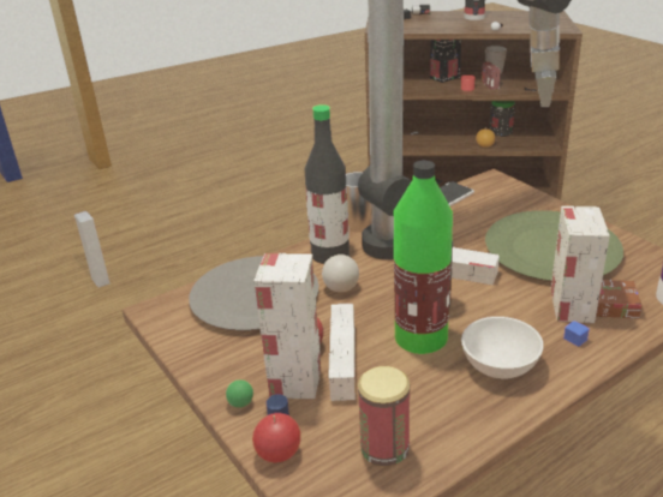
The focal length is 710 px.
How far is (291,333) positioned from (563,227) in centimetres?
48.3

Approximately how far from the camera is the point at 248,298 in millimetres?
1274

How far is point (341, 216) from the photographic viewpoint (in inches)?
51.86

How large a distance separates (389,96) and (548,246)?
0.446m

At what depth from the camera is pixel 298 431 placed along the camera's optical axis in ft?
3.087

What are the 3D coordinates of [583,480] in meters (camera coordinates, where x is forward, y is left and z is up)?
(1.905, -0.699, -0.647)

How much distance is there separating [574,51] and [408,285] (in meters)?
1.437

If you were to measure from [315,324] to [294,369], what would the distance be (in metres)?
0.070

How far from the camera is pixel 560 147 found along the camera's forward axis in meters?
2.355

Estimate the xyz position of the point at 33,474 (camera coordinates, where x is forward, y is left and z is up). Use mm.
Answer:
(2080, 833, -636)

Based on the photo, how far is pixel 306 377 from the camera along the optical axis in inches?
40.49

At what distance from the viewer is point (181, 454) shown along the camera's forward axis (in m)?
2.102

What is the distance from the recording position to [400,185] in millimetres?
1294

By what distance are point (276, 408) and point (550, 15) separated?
0.886 metres

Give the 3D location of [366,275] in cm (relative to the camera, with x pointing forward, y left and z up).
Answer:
(132.2, -6.7, -5.1)

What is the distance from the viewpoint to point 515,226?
142.8 cm

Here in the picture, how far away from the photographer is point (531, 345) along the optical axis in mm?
1081
